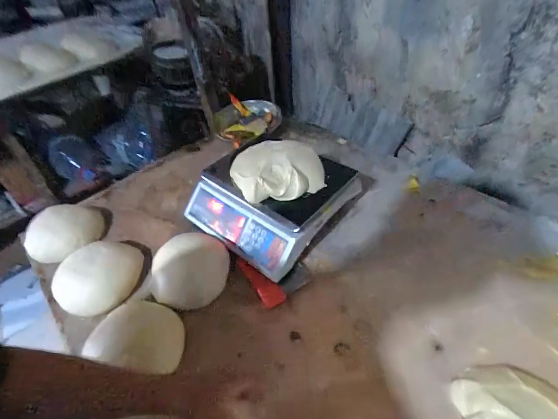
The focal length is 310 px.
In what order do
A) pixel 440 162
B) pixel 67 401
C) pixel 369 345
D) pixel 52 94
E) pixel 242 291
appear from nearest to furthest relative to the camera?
pixel 67 401, pixel 369 345, pixel 242 291, pixel 440 162, pixel 52 94

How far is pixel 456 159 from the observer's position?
1.32 metres

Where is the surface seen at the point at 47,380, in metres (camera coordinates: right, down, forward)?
(-0.285, 0.210, 0.378)

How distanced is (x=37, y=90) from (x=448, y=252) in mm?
2007

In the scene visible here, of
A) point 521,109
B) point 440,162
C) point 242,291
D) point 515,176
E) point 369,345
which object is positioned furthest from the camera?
point 440,162

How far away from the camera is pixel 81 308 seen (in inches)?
25.36

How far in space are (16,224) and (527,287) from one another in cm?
228.9

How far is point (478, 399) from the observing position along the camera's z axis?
0.45 metres

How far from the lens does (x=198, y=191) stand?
0.77 meters

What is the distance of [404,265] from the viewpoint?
650 millimetres

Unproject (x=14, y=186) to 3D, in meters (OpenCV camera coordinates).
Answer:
(-1.491, -0.132, 1.728)

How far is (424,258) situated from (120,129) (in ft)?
5.26

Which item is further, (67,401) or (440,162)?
(440,162)

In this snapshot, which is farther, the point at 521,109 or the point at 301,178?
the point at 521,109

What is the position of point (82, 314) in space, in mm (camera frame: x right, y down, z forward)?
(-410, 219, 642)

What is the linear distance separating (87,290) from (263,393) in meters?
0.43

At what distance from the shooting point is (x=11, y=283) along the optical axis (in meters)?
1.76

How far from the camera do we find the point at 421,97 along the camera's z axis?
51.42 inches

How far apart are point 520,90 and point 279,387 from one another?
112.7 cm

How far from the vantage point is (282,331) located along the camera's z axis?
58.7cm

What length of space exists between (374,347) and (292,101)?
163.7 cm

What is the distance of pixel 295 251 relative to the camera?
63.7 cm

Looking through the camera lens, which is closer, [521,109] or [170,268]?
[170,268]
